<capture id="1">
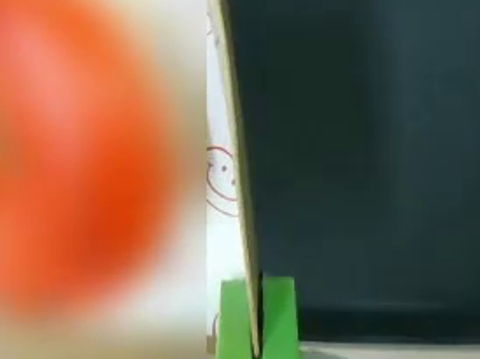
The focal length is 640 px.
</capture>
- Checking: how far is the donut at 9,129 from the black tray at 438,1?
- 7.4 inches
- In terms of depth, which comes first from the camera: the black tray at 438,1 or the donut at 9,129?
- the donut
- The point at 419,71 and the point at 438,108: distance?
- 0.7 inches
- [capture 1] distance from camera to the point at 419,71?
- 10.3 inches
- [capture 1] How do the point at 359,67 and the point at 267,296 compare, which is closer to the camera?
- the point at 267,296
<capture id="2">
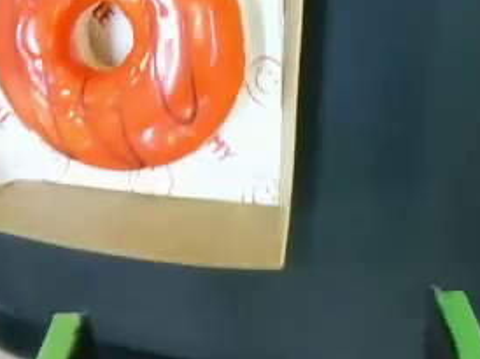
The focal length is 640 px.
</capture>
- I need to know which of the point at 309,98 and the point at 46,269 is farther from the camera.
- the point at 46,269
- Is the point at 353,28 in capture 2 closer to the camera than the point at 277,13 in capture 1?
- yes
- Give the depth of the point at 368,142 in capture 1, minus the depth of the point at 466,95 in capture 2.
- 2.4 inches
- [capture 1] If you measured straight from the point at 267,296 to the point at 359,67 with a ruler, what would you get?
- 6.3 inches
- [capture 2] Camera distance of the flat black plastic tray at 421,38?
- 8.4 inches
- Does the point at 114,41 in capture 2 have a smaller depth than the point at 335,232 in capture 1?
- yes
